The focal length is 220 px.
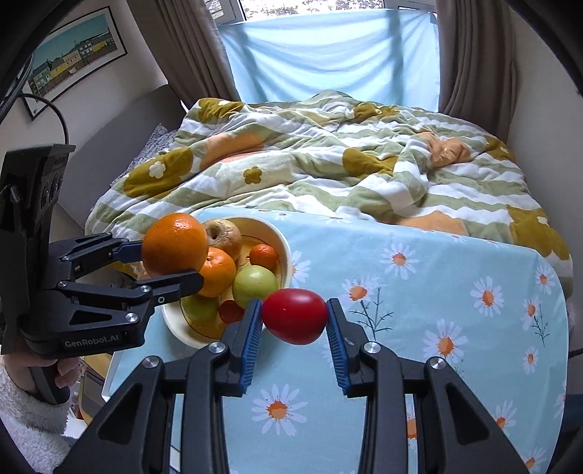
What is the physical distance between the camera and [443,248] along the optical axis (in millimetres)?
268

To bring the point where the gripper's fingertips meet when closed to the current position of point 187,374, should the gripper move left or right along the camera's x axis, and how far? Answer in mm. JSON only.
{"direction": "left", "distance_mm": 37}

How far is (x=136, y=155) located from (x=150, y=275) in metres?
1.307

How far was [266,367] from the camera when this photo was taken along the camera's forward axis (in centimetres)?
23.6

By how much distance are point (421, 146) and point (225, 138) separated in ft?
2.362

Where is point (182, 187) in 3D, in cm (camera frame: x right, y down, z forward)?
(-40.8, -23.2, 73.9)

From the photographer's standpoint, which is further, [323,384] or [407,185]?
[407,185]

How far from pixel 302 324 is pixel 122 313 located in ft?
0.313

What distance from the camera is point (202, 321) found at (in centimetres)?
25.2

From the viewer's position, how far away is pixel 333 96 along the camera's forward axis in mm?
964

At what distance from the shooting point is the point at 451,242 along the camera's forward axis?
0.271 metres

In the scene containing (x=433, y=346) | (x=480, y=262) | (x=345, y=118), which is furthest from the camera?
(x=345, y=118)

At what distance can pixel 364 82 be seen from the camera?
1.026 m

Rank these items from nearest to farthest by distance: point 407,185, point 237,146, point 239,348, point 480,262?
1. point 239,348
2. point 480,262
3. point 407,185
4. point 237,146

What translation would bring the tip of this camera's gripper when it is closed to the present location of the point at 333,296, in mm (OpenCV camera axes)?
(51, 21, 141)

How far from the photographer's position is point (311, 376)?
22.1 centimetres

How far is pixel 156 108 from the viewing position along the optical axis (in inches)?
41.27

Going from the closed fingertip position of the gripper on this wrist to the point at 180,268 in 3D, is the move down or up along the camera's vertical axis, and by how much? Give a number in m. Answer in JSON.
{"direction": "up", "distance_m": 0.023}

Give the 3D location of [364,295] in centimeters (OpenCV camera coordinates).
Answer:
(9.0, 5.7, 26.1)

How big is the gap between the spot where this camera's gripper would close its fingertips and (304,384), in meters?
0.144

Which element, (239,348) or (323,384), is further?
(323,384)

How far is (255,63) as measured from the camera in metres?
1.073

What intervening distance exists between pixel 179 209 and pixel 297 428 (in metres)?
0.761

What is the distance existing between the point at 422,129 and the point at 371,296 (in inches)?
32.17

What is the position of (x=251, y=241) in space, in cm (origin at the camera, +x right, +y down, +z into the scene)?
(-6.1, -1.2, 33.6)

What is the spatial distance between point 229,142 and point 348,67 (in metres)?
0.911
